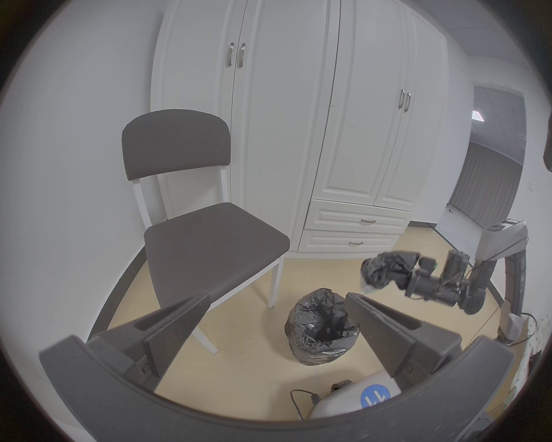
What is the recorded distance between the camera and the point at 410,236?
1.402 m

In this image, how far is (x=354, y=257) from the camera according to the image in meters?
1.030

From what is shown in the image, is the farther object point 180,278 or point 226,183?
point 226,183

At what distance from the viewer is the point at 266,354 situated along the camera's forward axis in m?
0.486

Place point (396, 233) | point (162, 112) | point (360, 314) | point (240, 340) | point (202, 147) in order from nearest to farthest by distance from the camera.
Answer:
point (360, 314) → point (162, 112) → point (202, 147) → point (240, 340) → point (396, 233)

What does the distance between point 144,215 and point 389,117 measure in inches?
43.80

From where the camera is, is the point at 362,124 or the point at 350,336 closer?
the point at 350,336

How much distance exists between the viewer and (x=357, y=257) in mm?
1025

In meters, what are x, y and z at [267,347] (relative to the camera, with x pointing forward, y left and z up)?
(0.512, 0.035, -0.531)

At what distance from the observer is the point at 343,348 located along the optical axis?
0.335m

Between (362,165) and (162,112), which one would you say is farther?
(362,165)

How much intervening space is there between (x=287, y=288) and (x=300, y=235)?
31.2 cm

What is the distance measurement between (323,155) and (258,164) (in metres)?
0.297

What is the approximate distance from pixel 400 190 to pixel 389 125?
1.311 ft

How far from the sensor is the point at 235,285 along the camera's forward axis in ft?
1.049

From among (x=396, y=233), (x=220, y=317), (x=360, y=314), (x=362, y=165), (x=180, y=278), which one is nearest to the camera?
(x=360, y=314)

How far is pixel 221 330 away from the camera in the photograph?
545mm

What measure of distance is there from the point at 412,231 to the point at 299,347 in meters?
2.070

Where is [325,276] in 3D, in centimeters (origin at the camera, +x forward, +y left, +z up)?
(88.5, -31.7, -34.6)

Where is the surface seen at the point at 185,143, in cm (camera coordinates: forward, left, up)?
(41.4, 30.2, 26.0)

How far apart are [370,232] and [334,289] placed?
43.9cm

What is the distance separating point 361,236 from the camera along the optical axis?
903 millimetres

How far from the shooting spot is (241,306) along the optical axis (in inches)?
26.10
